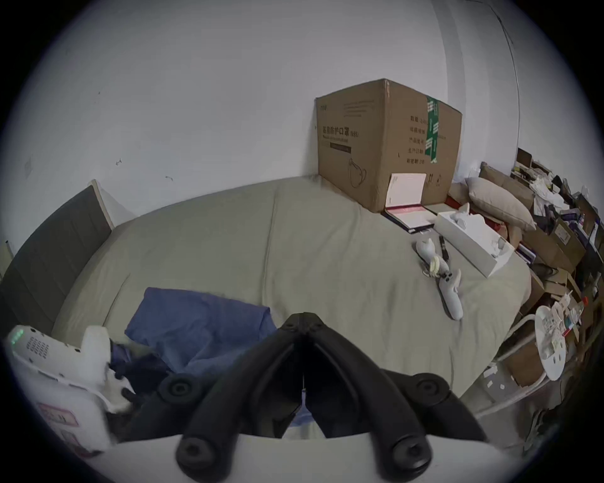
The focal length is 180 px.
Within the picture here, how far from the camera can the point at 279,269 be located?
16.61 inches

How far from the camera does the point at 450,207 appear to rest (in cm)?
71.0

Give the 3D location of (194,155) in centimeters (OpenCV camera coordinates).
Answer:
(-60.7, -48.9, 81.7)

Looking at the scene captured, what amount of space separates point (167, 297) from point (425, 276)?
0.646 meters

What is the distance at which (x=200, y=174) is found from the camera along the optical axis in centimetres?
88.8

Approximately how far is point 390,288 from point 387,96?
1.876 feet

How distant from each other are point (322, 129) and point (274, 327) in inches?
39.06

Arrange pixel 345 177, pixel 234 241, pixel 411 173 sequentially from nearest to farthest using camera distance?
pixel 234 241 → pixel 411 173 → pixel 345 177

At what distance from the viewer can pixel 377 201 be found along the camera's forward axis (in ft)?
2.054

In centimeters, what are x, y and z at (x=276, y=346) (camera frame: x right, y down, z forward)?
(-1.1, 4.8, 7.2)

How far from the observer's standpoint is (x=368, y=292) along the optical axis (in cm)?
35.2

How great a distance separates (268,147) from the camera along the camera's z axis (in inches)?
36.77

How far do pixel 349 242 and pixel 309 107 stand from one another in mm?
876

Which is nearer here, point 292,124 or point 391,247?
point 391,247

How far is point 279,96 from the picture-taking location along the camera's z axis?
77.6 cm

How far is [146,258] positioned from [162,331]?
1.171 ft

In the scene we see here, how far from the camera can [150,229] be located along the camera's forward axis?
661 millimetres

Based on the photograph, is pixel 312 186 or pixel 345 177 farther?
pixel 312 186

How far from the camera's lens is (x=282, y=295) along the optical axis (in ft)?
1.172

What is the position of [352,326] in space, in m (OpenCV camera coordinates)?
(0.091, 0.154, 0.293)

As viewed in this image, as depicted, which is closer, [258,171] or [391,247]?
[391,247]

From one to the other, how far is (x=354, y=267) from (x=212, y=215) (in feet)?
1.963

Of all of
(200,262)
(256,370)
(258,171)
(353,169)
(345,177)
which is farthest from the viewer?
(258,171)
